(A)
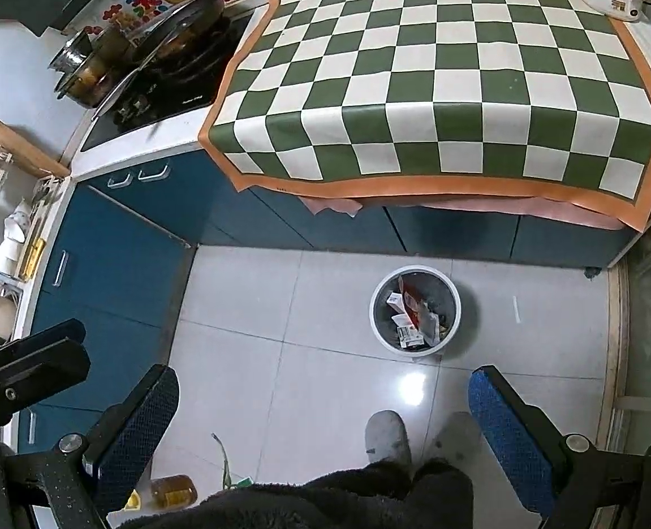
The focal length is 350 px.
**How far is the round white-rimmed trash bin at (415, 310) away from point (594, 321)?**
A string stretched from the round white-rimmed trash bin at (415, 310) to point (594, 321) would measure 653 millimeters.

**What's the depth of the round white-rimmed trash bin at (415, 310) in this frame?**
The round white-rimmed trash bin at (415, 310) appears at a camera distance of 1001 millimeters.

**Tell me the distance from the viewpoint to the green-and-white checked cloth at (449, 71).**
The green-and-white checked cloth at (449, 71) lies at roughly 504 millimeters from the camera.

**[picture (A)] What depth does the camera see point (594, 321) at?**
Measured from the camera, point (594, 321) is 927 millimeters away.

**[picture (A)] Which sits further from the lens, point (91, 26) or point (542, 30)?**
Measured from the camera, the farther of point (542, 30) and point (91, 26) is point (91, 26).

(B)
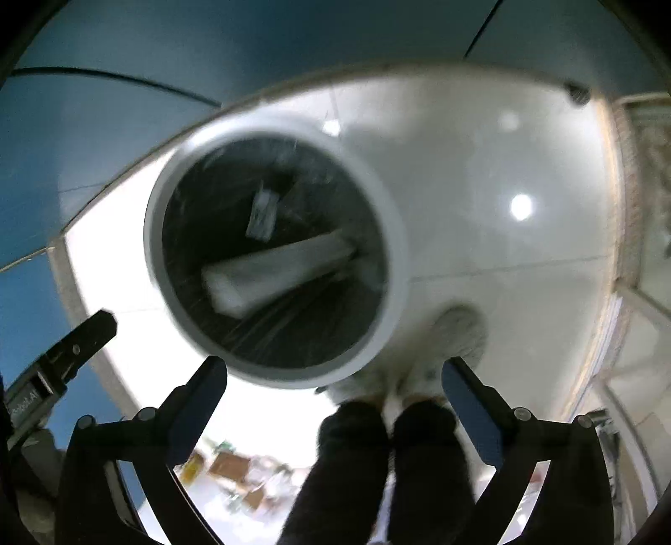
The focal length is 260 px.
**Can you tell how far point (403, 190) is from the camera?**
Looking through the camera, point (403, 190) is about 351 millimeters away.

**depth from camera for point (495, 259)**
Point (495, 259) appears at a camera distance of 347 millimeters.

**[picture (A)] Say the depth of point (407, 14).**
The z-distance from the camera to point (407, 14) is 603 millimeters.

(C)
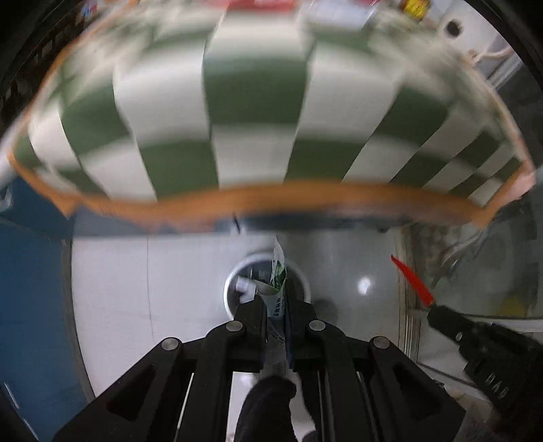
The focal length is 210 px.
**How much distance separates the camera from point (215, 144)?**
The z-distance from the camera to point (215, 144) is 182 millimeters.

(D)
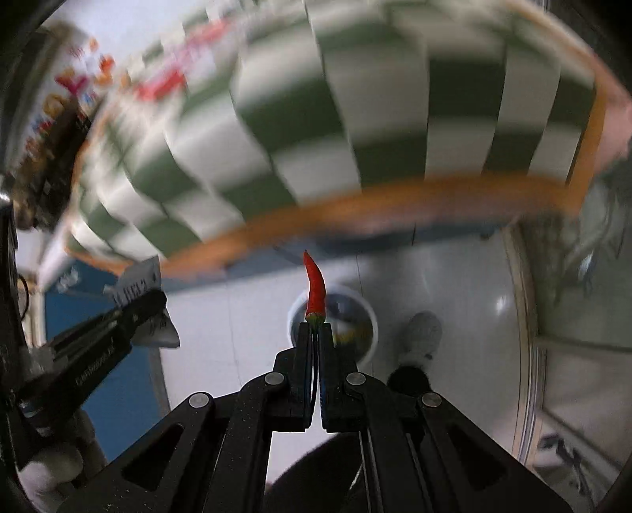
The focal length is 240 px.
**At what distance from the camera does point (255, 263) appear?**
The estimated depth of point (255, 263) from the camera is 626 millimeters.

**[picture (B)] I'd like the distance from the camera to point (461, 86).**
The camera sees point (461, 86) at a depth of 279 millimeters.

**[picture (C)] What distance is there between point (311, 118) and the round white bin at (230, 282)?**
Measured in 3D, the distance from point (311, 118) to the round white bin at (230, 282) is 514 millimeters.

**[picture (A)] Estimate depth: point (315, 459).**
Seen from the camera, point (315, 459) lies at a depth of 1113 millimeters.

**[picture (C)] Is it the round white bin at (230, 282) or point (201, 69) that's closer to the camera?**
Of the round white bin at (230, 282) and point (201, 69), the camera is closer to point (201, 69).

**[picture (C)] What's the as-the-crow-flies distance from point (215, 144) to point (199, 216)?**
From point (215, 144) to point (199, 216) it is 130 millimeters.

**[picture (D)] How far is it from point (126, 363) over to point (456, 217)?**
Point (126, 363) and point (456, 217) sit about 1473 millimeters from each other.

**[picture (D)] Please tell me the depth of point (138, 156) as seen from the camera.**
The camera is separated from point (138, 156) by 184 millimeters.

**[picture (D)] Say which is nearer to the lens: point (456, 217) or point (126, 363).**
Comparing how far point (456, 217) and point (126, 363) are from the camera, the nearer is point (456, 217).

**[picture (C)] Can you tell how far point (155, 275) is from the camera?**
From the lens, point (155, 275) is about 808 millimeters away.

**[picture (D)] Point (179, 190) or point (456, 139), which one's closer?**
Measured from the camera, the closer of point (456, 139) and point (179, 190) is point (456, 139).

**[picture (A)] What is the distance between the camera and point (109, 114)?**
The range from the camera to point (109, 114) is 1052 millimeters.

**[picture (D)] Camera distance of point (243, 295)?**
Along the camera's viewing axis, point (243, 295) is 1010 millimeters out.

